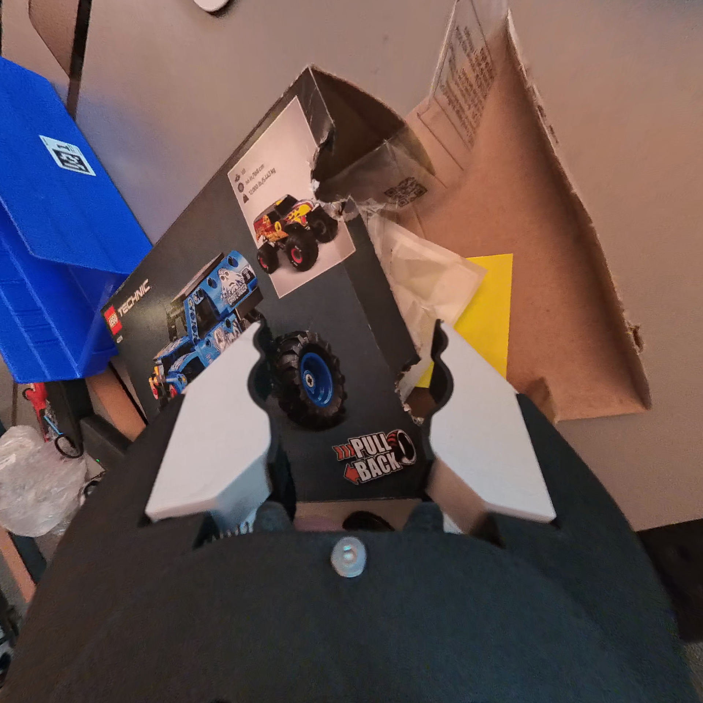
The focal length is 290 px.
If I'm looking through this camera, how far away is the yellow sheet at [490, 304] in centimetres? Format: JSON Answer: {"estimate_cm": 17.0}
What distance separates the brown paper mailer at [551, 266] from the camera in centimetres? Format: JSON Answer: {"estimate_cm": 15.2}
Estimate how far from the lens point [257, 109] is. Give it in centimetres. Format: JSON Answer: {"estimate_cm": 21.4}
I need to know which of point [133, 528] and the dark toy box at [304, 342] is farther from the camera. Format: JSON Answer: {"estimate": "dark toy box at [304, 342]"}
Camera distance of point [676, 614] in centimetres? Format: JSON Answer: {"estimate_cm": 17.1}
Ranking point [568, 12] and point [6, 302] by distance from the camera, which comes out farther? Format: JSON Answer: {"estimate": "point [6, 302]"}
